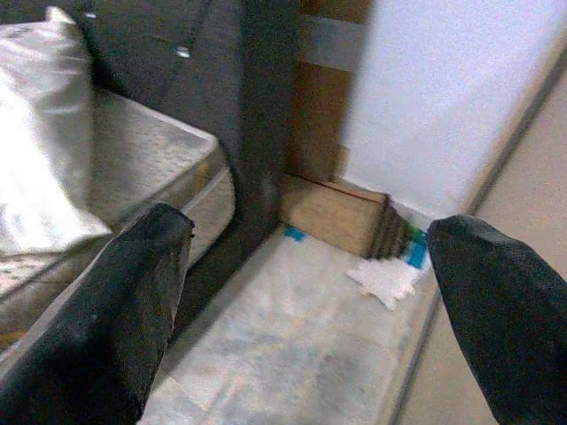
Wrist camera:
**How far off is pixel (522, 88) from whoever took this picture? Answer in millimetres.**
About 782 millimetres.

**Checking: how far is pixel (369, 69) from my camera right now? Answer in millimetres.**
About 920 millimetres.

**Quick one: depth of the paper @ (385, 277)? Answer in millimetres.**
About 975 millimetres.

**If you measured straight from pixel (337, 208) to the paper @ (385, 277) with a ruler, what would you get? Answer in millimetres.**
About 237 millimetres.

**distance camera pixel (337, 208)
Answer in millimetres.**
About 1058 millimetres.

**Tell me the distance from the viewpoint to pixel (502, 301). Answer in millimetres.**
About 70 millimetres.

**What's the depth of pixel (381, 282) in this frame? Answer in millimetres.**
About 965 millimetres.

